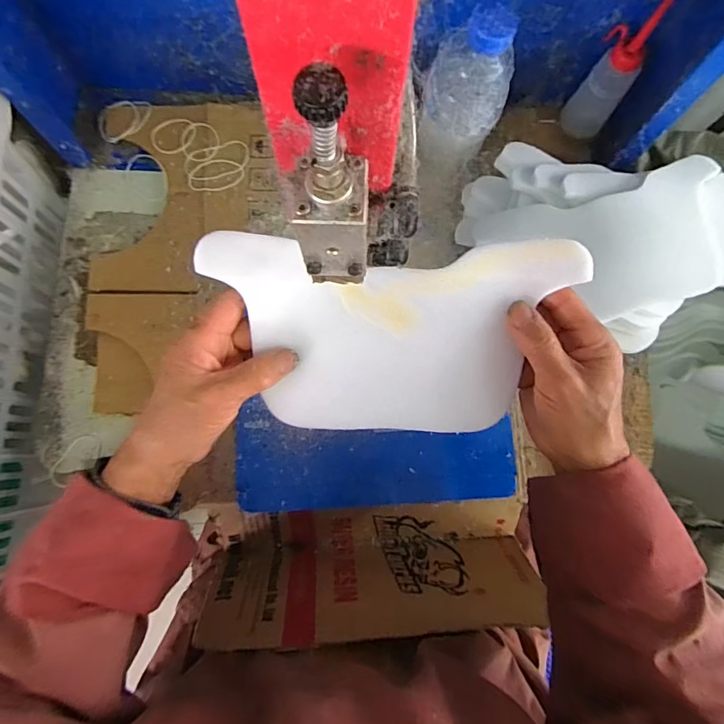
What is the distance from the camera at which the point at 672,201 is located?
47.0 cm

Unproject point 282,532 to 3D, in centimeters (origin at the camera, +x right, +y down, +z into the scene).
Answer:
(-9.1, 19.4, 52.3)

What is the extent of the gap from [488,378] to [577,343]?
65 millimetres

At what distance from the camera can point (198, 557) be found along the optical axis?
577 mm

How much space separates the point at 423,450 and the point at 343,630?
7.44 inches

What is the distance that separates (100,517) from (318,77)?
28.9cm

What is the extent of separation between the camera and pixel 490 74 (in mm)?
436

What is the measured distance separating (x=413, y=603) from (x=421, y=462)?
5.42 inches

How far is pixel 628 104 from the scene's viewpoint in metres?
0.52

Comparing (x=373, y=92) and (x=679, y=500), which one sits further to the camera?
(x=679, y=500)

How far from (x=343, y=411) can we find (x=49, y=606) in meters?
0.22

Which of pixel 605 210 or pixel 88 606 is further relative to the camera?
pixel 605 210

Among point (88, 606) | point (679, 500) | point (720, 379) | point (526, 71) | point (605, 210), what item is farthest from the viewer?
point (720, 379)

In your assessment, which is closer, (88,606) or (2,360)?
(88,606)

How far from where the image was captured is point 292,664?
14.12 inches

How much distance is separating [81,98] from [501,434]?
2.115ft

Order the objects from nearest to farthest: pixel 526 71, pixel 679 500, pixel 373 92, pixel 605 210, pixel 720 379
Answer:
pixel 373 92
pixel 605 210
pixel 526 71
pixel 679 500
pixel 720 379

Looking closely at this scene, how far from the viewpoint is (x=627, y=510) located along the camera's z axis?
300 millimetres

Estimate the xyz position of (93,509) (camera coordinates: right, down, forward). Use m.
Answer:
(-0.174, 0.095, 0.298)

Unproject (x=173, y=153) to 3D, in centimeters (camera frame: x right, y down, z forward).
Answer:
(-22.8, -25.3, 55.8)

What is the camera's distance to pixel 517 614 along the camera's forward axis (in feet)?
1.44

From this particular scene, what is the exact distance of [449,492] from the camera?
0.49 m

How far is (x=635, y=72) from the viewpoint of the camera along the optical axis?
1.605 feet
